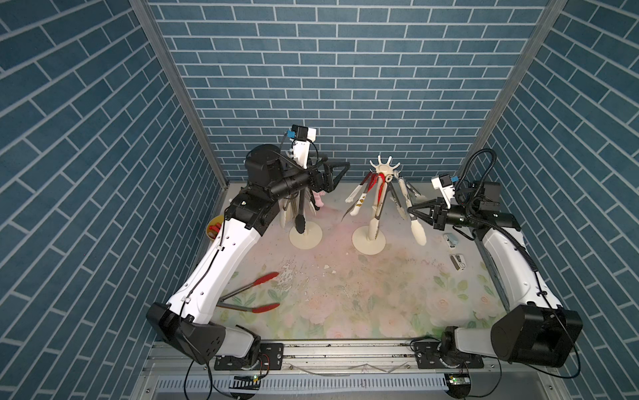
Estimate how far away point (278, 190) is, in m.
0.529
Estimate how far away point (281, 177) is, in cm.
51.1
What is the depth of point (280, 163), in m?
0.488
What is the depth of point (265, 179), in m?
0.473
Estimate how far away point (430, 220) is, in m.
0.687
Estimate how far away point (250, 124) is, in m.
1.017
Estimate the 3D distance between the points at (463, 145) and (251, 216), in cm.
102.9
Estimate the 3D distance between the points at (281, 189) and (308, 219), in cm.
55.4
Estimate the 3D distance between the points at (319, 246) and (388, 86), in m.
0.666
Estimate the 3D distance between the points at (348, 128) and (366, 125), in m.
0.077
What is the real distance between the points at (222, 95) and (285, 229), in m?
0.576
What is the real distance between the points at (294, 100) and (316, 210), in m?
0.435
